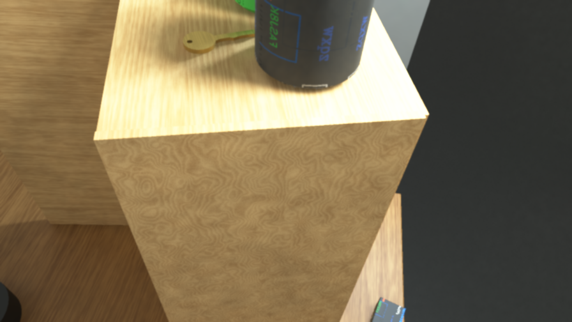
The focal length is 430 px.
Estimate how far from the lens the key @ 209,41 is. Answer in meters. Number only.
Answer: 0.313
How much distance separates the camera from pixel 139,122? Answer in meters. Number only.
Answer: 0.260
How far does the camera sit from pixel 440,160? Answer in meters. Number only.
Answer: 2.115
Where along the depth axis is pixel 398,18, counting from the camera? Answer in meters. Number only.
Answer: 1.961
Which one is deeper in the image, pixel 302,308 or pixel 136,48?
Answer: pixel 302,308
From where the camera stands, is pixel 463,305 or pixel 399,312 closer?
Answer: pixel 399,312
